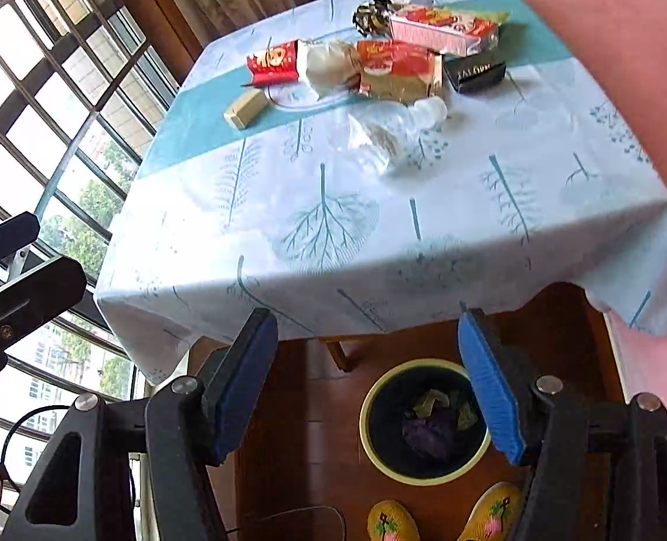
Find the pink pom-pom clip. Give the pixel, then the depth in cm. I can't see the pink pom-pom clip here.
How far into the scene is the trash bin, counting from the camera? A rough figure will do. 66 cm
